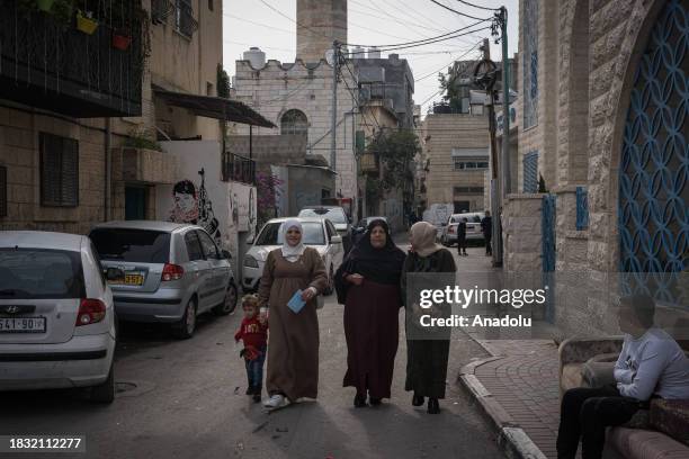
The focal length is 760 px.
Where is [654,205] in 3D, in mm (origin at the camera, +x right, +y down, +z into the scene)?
(2980, -233, 7328)

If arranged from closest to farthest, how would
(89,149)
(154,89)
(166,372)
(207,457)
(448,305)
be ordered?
(207,457) → (448,305) → (166,372) → (89,149) → (154,89)

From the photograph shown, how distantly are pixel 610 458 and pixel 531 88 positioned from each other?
15.0 m

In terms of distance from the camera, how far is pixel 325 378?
28.1ft

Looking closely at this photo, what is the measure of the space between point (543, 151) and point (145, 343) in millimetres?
10309

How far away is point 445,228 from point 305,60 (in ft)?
77.2

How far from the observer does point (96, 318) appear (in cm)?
689

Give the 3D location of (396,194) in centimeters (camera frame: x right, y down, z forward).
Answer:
(456, -309, 6644)

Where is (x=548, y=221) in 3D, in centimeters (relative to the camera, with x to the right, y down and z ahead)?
(322, -13, 1202)

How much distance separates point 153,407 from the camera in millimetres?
7195

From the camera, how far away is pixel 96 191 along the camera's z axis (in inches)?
581

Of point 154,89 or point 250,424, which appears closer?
point 250,424

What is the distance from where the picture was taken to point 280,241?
16.6 metres

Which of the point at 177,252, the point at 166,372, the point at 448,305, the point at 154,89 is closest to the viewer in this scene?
the point at 448,305

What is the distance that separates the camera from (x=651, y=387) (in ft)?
15.9

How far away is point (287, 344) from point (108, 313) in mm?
1697

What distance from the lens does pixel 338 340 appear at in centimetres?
1126

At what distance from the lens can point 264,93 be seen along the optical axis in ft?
149

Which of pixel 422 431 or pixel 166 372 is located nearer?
pixel 422 431

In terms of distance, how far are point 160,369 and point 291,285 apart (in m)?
2.66

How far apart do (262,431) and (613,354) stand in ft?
9.63

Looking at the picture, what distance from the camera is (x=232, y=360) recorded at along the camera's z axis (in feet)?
31.4

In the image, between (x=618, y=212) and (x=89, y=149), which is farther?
(x=89, y=149)
